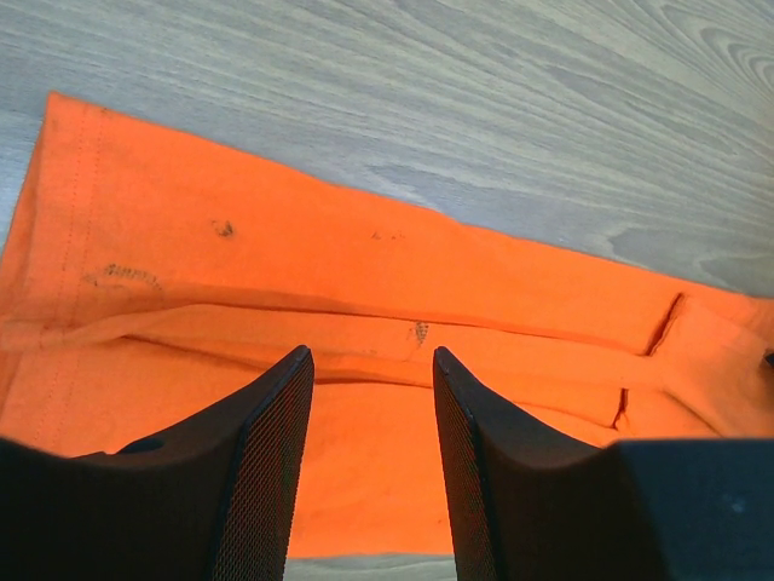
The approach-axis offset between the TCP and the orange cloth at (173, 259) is 74 millimetres.
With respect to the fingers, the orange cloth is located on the left.
